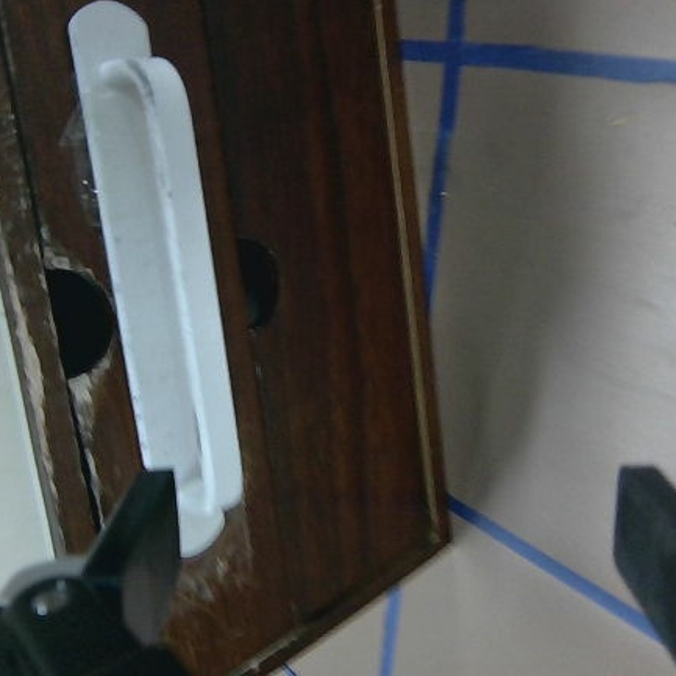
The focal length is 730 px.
Guess the length of the handle at pixel 133,97. Use centimeters.
Answer:
Around 20.6 centimeters long.
Where along the depth axis is the handle at pixel 133,97, counting from the camera? Use centimeters.
Answer:
Roughly 25.3 centimeters.
